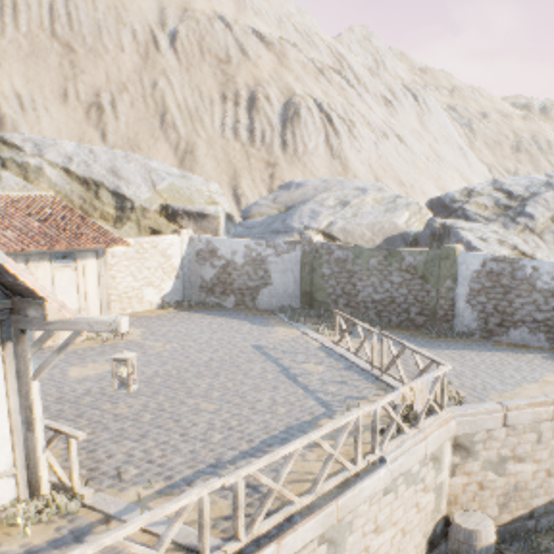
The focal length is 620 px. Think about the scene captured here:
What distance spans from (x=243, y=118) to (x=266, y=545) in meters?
51.0

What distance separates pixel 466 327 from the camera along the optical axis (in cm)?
2140

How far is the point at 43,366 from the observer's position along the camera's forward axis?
9246mm

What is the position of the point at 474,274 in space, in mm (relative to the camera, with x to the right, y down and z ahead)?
(7043, -75, 21091)

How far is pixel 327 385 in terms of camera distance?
15.6 metres

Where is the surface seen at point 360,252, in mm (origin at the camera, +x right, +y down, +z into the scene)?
(3399, -856, 24069)

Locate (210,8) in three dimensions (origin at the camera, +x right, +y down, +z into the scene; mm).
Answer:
(-6303, -28455, 72712)

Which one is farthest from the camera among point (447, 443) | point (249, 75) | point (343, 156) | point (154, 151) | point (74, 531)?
point (249, 75)

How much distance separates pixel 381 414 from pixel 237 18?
6899cm

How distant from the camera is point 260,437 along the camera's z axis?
12077 mm

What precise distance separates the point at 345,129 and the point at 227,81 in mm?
11748

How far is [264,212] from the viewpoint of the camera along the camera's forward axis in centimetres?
3212

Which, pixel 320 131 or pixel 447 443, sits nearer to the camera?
pixel 447 443

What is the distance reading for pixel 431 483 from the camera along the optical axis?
40.5ft

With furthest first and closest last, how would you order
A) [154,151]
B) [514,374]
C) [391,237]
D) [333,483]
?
[154,151], [391,237], [514,374], [333,483]

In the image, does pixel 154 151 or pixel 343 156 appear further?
pixel 343 156

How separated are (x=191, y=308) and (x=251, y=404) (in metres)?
13.4

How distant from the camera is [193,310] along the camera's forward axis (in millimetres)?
26717

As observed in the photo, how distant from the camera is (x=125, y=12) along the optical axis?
215 feet

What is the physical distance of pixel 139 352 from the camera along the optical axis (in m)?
19.3

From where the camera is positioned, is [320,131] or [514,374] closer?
[514,374]

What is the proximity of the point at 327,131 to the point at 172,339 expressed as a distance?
3881cm

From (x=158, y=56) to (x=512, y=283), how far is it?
49289 mm
